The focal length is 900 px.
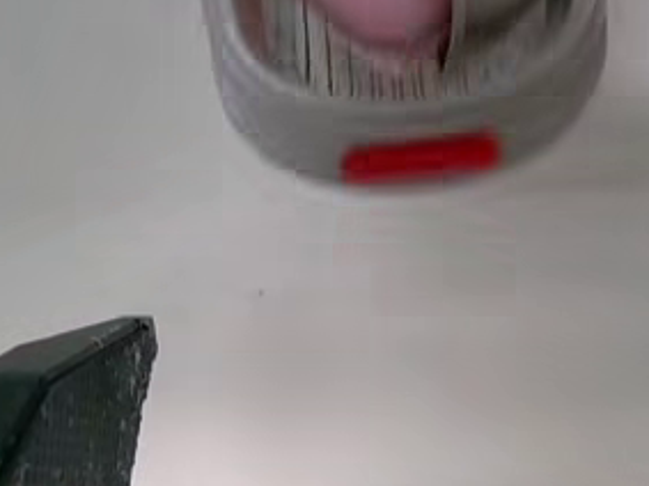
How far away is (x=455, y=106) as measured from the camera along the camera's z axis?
12.5 centimetres

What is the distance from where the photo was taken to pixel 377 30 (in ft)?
0.40

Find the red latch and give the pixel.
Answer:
[420,157]

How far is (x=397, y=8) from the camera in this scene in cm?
11.9

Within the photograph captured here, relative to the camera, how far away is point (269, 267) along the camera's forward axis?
154mm

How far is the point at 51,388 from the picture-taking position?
0.07 m

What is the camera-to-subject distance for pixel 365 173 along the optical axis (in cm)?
13.0
